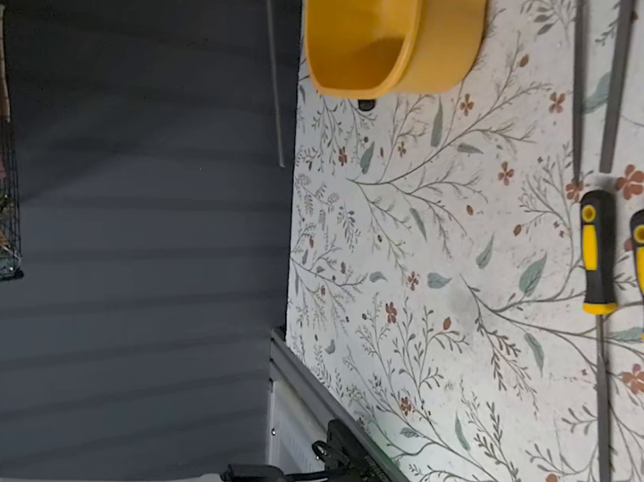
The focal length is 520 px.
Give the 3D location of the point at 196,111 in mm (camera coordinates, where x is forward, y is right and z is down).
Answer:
(659, -129, -132)

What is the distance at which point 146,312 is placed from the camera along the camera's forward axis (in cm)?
69.5

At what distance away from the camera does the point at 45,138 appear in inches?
24.24

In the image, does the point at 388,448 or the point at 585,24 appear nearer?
the point at 585,24

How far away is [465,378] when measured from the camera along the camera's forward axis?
37.0 cm

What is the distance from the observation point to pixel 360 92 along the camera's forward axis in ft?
1.221

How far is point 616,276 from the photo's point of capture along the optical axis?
0.251 metres

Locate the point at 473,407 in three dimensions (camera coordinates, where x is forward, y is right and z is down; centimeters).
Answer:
(36.2, 11.0, 11.4)

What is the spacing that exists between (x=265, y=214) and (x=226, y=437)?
30.1 centimetres

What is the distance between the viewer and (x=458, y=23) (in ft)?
1.066

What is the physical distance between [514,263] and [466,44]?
5.28 inches

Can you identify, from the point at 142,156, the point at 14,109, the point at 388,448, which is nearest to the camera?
the point at 388,448

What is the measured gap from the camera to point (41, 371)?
66.7cm

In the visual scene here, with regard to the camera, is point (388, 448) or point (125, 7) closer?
point (388, 448)

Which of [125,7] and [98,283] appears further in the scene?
[98,283]

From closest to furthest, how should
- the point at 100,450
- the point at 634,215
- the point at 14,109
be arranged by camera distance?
the point at 634,215 < the point at 14,109 < the point at 100,450

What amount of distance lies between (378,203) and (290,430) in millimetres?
360

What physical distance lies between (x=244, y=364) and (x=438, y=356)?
41.1 centimetres

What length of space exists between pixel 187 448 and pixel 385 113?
52.0 cm

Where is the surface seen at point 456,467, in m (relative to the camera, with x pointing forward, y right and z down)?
(0.380, 0.103, 0.164)

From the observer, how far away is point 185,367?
72.9 cm

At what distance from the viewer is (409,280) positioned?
1.444 feet

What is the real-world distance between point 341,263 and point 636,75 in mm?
356
